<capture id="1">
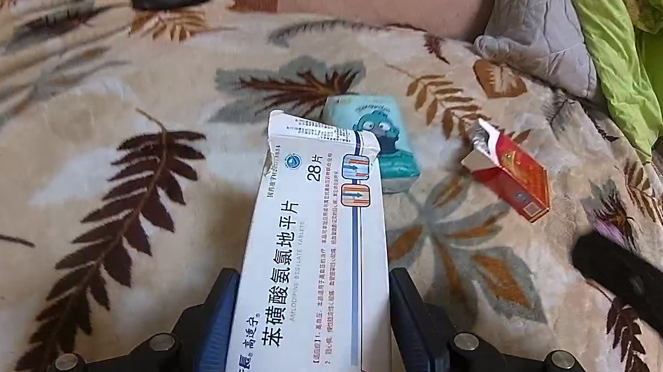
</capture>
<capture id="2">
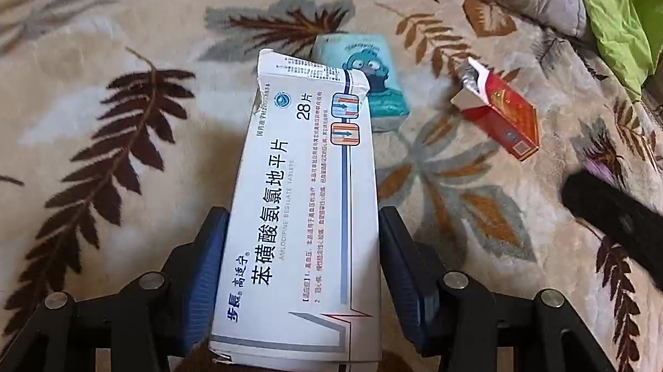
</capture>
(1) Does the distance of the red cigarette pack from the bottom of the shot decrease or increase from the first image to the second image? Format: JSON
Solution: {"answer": "increase"}
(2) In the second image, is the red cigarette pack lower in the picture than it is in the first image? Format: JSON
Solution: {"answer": "no"}
